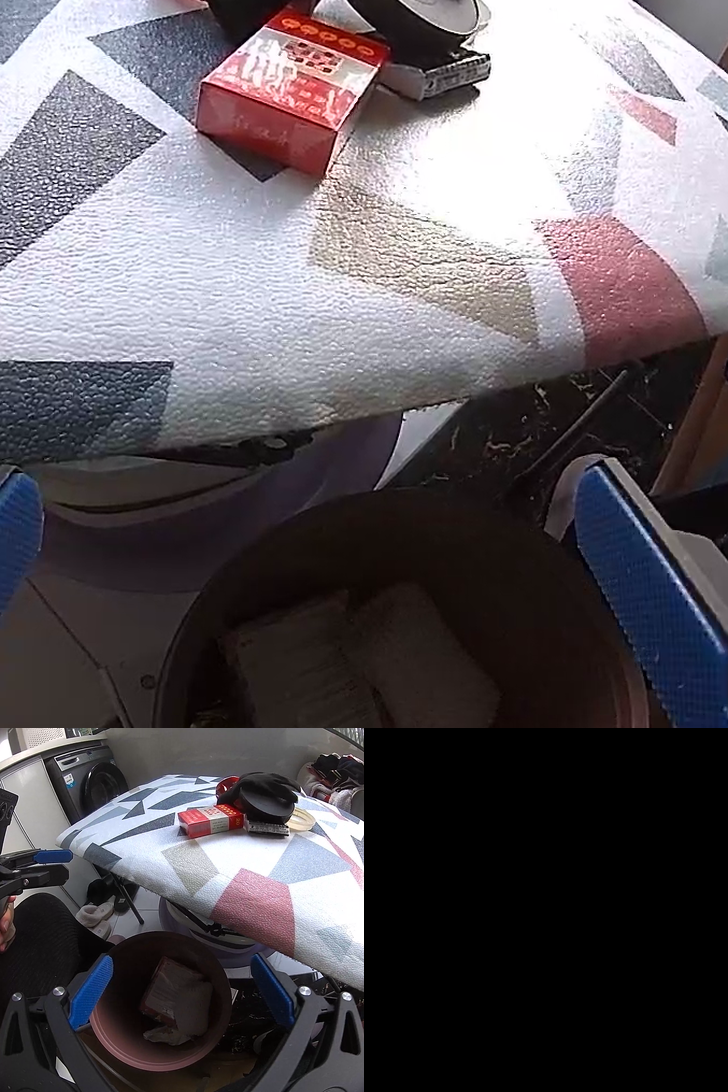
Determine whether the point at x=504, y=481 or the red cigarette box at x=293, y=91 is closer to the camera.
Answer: The red cigarette box at x=293, y=91, I think.
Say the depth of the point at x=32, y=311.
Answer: Roughly 0.172m.
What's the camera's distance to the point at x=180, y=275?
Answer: About 0.197m from the camera.
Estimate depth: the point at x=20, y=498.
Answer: 0.102m or so.
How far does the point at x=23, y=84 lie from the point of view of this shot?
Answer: About 0.229m.
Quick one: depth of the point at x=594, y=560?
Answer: 0.110m from the camera.
